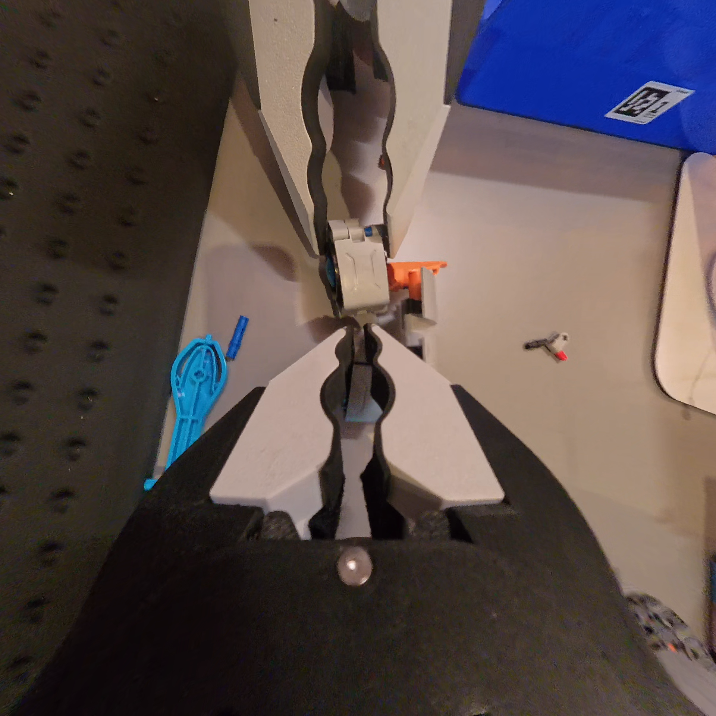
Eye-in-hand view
Distance between the point at <687, 531> and the point at <607, 166> please
Use centimetres. Leave out the unit.
30.0
I need to know which is nearer the camera, the point at <103, 344> or the point at <607, 166>.
point at <103, 344>
depth from camera for the point at <177, 99>
Use centimetres. Leave out the unit.
15.4
Distance between the point at <35, 39> and the point at <103, 344> please
Use centimetres. Leave out the unit.
14.4
Looking at this photo, what's the depth of the point at <687, 531> in centimetres? Leave out the unit.
23.8
Find the depth of the point at <35, 39>. Use centimetres. Leave out the unit.
13.8
Camera distance of the point at <58, 228> in centimetres? Leave out the unit.
13.6
How far off is the point at <30, 78> from the point at <58, 228> in centimetres? Leave out the unit.
7.0
